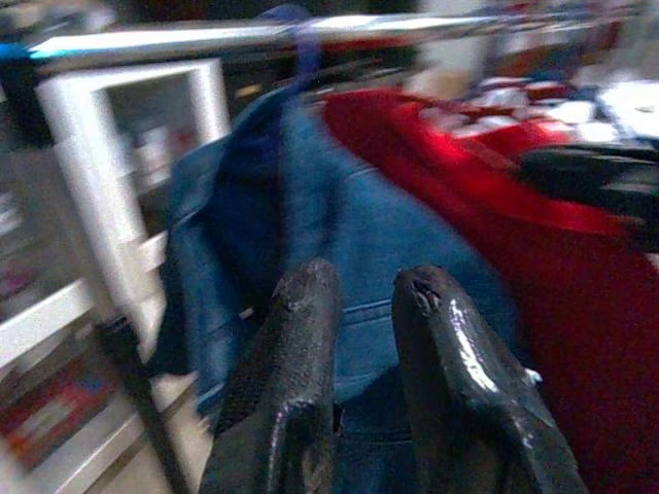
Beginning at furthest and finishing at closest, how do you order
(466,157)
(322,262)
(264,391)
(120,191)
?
(120,191)
(466,157)
(322,262)
(264,391)

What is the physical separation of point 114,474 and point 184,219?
84.1 cm

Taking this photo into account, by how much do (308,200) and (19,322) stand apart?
2.236 feet

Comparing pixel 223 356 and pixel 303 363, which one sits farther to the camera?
pixel 223 356

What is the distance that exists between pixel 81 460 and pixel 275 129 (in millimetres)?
896

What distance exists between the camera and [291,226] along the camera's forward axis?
0.271m

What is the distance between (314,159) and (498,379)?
22.5 cm

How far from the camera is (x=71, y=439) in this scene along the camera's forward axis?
0.877 metres

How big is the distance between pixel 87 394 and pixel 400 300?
3.364ft

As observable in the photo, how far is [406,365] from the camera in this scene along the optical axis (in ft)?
0.277

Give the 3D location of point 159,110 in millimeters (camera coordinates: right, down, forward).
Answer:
(-360, -279, 863)

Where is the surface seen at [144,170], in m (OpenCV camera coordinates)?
(-0.396, -0.159, 0.879)

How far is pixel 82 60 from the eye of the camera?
21.0 cm

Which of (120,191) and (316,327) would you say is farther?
(120,191)

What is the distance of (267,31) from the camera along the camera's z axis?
25.8 cm

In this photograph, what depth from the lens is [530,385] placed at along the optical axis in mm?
64

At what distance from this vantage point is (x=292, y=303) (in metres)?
0.076

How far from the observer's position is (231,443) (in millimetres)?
58

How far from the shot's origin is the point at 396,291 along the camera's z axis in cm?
9.4

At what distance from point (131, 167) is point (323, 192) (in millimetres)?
727

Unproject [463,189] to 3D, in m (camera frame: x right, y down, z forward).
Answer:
(0.079, -0.034, 0.254)

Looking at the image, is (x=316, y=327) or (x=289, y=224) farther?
(x=289, y=224)

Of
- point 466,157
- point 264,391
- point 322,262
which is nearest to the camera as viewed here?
point 264,391
